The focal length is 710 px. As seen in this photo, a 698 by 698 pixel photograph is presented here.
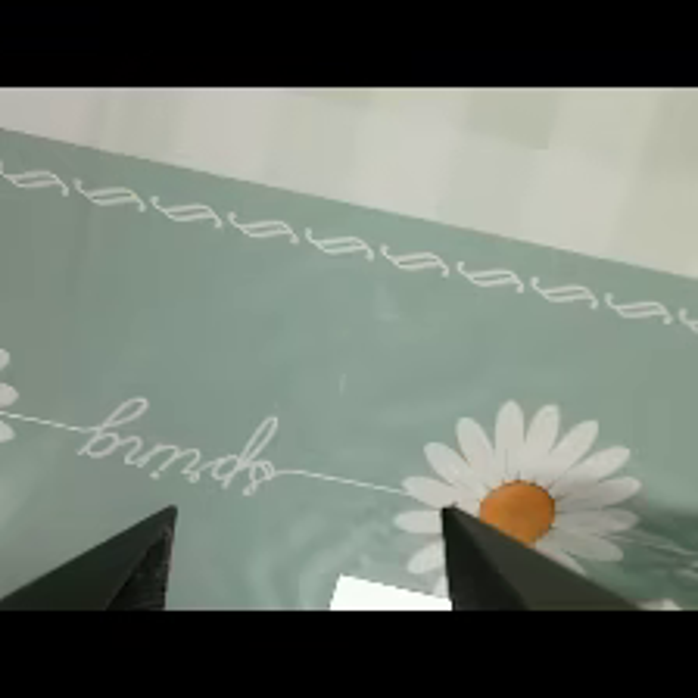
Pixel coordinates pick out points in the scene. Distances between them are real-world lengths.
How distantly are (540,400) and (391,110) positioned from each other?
0.153 meters

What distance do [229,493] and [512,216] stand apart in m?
0.193

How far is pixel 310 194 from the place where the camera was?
32.4 centimetres

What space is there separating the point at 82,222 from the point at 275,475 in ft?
0.505

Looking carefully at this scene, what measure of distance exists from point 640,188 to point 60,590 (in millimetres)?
295

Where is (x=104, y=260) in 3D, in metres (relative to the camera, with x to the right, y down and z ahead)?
(-0.094, -0.061, 0.336)

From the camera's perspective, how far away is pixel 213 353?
348 mm

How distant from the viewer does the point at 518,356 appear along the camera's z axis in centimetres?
34.3

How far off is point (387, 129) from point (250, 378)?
131 mm

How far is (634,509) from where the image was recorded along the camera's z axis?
0.363m

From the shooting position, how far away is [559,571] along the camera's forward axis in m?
0.149

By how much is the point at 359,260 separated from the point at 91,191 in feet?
0.415

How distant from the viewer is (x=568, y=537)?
0.369m

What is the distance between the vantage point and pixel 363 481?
1.198 feet

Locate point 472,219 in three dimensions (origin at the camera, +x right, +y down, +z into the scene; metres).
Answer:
(0.077, -0.077, 0.324)

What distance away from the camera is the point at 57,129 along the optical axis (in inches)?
12.55

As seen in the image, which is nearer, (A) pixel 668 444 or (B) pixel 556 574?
(B) pixel 556 574

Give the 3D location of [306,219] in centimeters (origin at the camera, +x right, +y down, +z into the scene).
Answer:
(0.2, -7.8, 32.7)

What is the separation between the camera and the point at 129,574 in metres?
0.155

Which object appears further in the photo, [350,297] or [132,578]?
[350,297]

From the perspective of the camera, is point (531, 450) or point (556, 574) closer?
point (556, 574)
